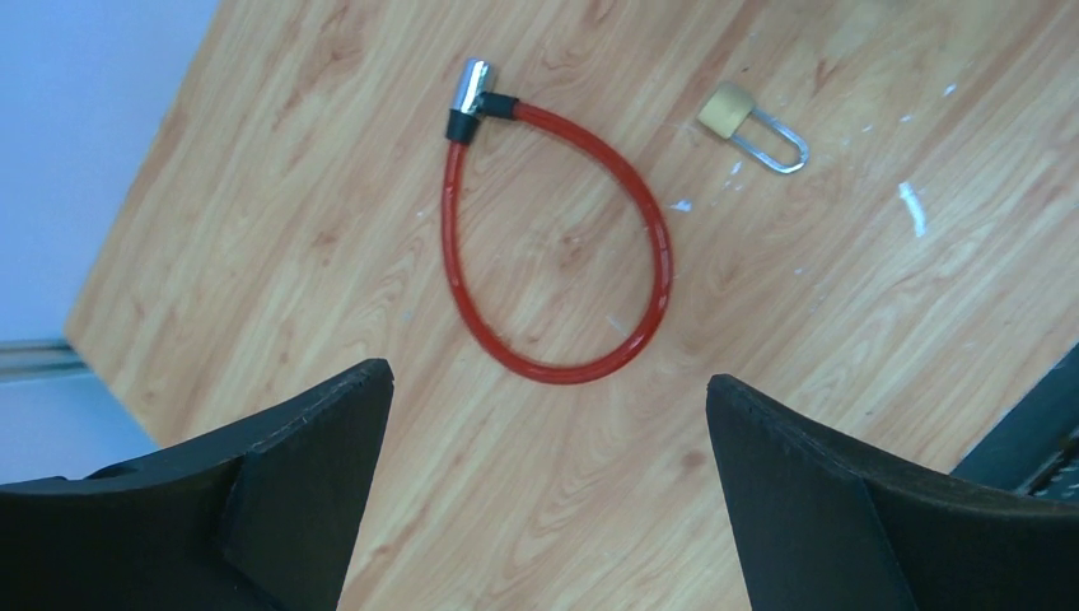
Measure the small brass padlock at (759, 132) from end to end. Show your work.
Actual span ≈ 7.3 cm
Edges: (711, 98), (804, 164)
Span in the image = √((804 − 711)² + (164 − 98)²) = 114 px
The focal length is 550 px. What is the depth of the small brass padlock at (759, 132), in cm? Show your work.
Distance from the camera = focal length × actual span ÷ span in the image = 550 × 7.3 ÷ 114 = 35.2 cm
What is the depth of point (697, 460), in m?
0.372
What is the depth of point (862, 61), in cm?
33.7
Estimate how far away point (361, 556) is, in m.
0.468
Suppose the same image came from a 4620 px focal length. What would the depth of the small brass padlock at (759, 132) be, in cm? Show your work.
Distance from the camera = focal length × actual span ÷ span in the image = 4620 × 7.3 ÷ 114 = 295.8 cm
